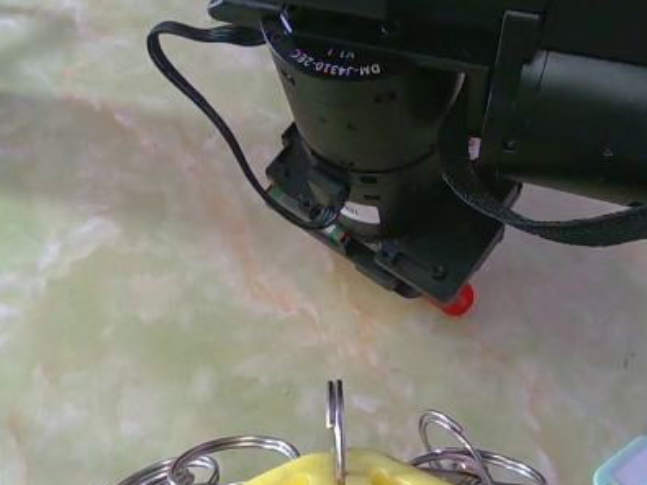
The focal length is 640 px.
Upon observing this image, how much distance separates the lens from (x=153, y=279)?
1.098 ft

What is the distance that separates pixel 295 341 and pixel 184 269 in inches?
2.80

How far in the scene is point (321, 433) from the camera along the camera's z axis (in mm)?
303

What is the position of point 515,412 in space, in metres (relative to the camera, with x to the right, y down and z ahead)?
(0.097, 0.086, 0.323)

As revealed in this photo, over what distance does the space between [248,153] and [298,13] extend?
0.231 meters

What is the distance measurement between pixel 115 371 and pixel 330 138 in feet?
0.580

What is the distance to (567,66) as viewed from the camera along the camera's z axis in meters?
0.150

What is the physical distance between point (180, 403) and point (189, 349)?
1.08 inches

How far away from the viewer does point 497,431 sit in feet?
1.038

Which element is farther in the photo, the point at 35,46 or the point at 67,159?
the point at 35,46

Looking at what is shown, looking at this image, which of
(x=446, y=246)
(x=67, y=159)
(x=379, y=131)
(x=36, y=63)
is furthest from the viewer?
(x=36, y=63)

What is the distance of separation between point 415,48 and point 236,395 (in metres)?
0.204

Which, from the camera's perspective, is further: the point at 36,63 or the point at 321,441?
the point at 36,63

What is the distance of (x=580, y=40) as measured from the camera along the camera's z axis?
5.76 inches

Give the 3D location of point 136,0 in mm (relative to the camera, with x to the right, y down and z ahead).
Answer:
(-134, -173, 453)

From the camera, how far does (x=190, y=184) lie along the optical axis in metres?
0.371

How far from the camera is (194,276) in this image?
0.339 meters

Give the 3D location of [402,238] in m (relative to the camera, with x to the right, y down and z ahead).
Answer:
(0.031, -0.002, 0.255)

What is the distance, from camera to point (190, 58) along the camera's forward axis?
1.408 feet

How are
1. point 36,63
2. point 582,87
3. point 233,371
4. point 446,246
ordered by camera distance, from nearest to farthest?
point 582,87 < point 446,246 < point 233,371 < point 36,63

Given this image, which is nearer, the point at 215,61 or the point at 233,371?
the point at 233,371

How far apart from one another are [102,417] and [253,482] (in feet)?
0.771

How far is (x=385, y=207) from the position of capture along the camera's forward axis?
0.751 ft
